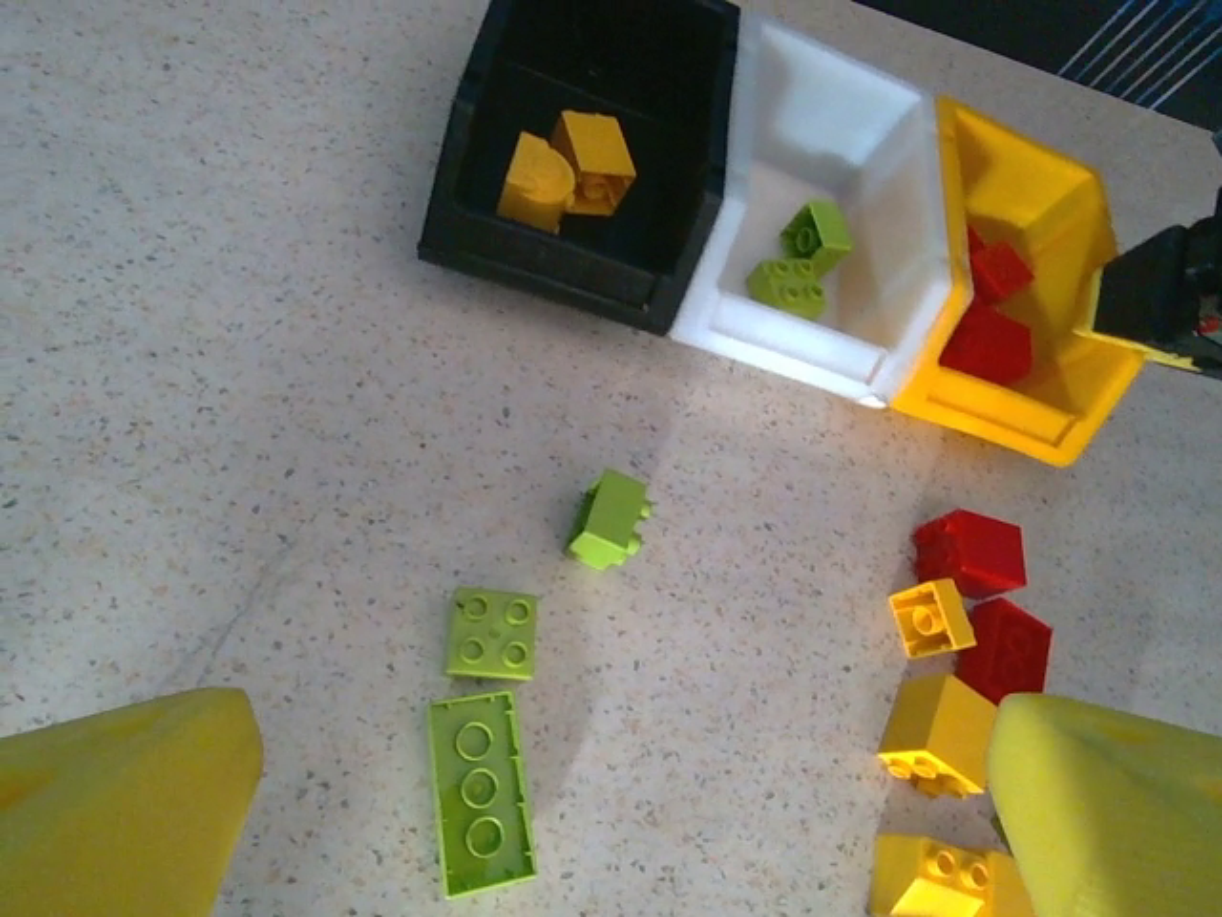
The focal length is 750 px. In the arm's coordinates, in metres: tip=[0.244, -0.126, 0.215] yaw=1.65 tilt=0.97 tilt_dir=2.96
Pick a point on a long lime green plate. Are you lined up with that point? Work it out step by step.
Long lime green plate: pixel (480, 793)
Spot straight below the gripper: (419, 782)
Offset right in the image ≈ 0.021 m
Offset up in the image ≈ -0.004 m
Image right, in the arm's axes = (cos(yaw), sin(yaw)) = (cos(1.65), sin(1.65)) = (-0.079, 0.997)
Image up, in the arm's axes = (-sin(yaw), cos(yaw)) = (-0.997, -0.079)
Move = offset right · image right + offset up · image up = 0.021 · (-0.079, 0.997) + (-0.004) · (-0.997, -0.079) = (0.002, 0.021) m
New position = tip + move = (0.244, -0.126) + (0.002, 0.021) = (0.246, -0.105) m
Distance to move = √(0.002² + 0.021²) = 0.021 m
Lined up (within 0.02 m)? 0.021 ≥ 0.02, so no
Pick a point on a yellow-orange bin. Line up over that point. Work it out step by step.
Yellow-orange bin: pixel (993, 409)
Spot straight below the gripper: (419, 782)
Offset right in the image ≈ 0.266 m
Offset up in the image ≈ 0.183 m
Image right, in the arm's axes = (cos(yaw), sin(yaw)) = (cos(1.65), sin(1.65)) = (-0.079, 0.997)
Image up, in the arm's axes = (-sin(yaw), cos(yaw)) = (-0.997, -0.079)
Move = offset right · image right + offset up · image up = 0.266 · (-0.079, 0.997) + 0.183 · (-0.997, -0.079) = (-0.203, 0.251) m
New position = tip + move = (0.244, -0.126) + (-0.203, 0.251) = (0.041, 0.125) m
Distance to move = √((-0.203)² + 0.251²) = 0.323 m
Already lined up (within 0.02 m)? 0.323 ≥ 0.02, so no
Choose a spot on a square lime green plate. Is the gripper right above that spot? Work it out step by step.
Square lime green plate: pixel (491, 633)
Spot straight below the gripper: (419, 782)
Offset right in the image ≈ 0.018 m
Offset up in the image ≈ 0.052 m
Image right, in the arm's axes = (cos(yaw), sin(yaw)) = (cos(1.65), sin(1.65)) = (-0.079, 0.997)
Image up, in the arm's axes = (-sin(yaw), cos(yaw)) = (-0.997, -0.079)
Move = offset right · image right + offset up · image up = 0.018 · (-0.079, 0.997) + 0.052 · (-0.997, -0.079) = (-0.053, 0.014) m
New position = tip + move = (0.244, -0.126) + (-0.053, 0.014) = (0.191, -0.112) m
Distance to move = √((-0.053)² + 0.014²) = 0.055 m
Lined up (within 0.02 m)? 0.055 ≥ 0.02, so no
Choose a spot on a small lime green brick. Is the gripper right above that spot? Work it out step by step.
Small lime green brick: pixel (611, 520)
Spot straight below the gripper: (419, 782)
Offset right in the image ≈ 0.061 m
Offset up in the image ≈ 0.097 m
Image right, in the arm's axes = (cos(yaw), sin(yaw)) = (cos(1.65), sin(1.65)) = (-0.079, 0.997)
Image up, in the arm's axes = (-sin(yaw), cos(yaw)) = (-0.997, -0.079)
Move = offset right · image right + offset up · image up = 0.061 · (-0.079, 0.997) + 0.097 · (-0.997, -0.079) = (-0.102, 0.053) m
New position = tip + move = (0.244, -0.126) + (-0.102, 0.053) = (0.142, -0.073) m
Distance to move = √((-0.102)² + 0.053²) = 0.115 m
Lined up (within 0.02 m)? 0.115 ≥ 0.02, so no
